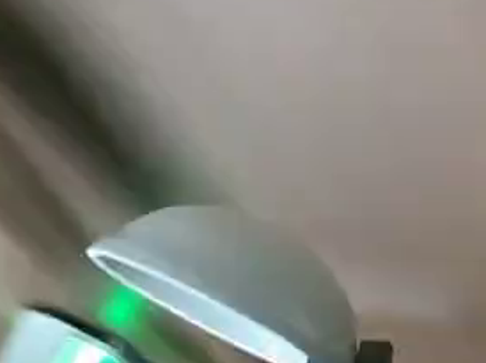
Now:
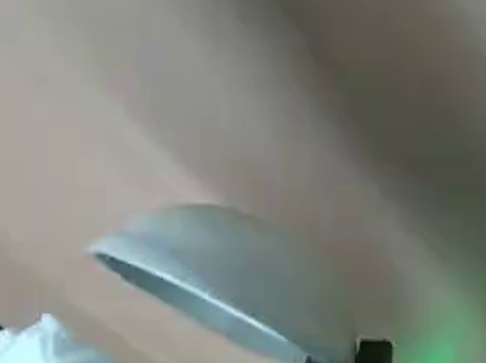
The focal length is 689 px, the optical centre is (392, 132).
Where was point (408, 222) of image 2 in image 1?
[87, 165]
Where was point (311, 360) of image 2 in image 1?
on the gripper
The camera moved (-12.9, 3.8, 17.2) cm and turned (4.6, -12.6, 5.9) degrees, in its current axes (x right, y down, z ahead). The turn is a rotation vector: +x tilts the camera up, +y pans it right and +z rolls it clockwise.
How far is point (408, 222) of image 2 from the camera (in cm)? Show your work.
Same point in image 1: (87, 165)
Lens distortion: small
Without the rotation = (87, 165) rotated by (-4.6, 12.6, -5.9) degrees = (260, 239)
Disparity in x = 260 - 408 = -148 px
Pixels from centre = 260 - 392 = -132 px
Depth = (focal length * move right - pixels from centre * move ahead) / disparity = (689 * (-12.9) - (-132) * 17.2) / (-148) = (-8888.1 - (-2270.4)) / (-148) = -6617.7 / (-148) = 44.7 cm
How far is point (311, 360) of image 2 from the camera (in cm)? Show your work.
Same point in image 1: it moves with the camera, so can't triangulate
Depth ≈ 13.6 cm
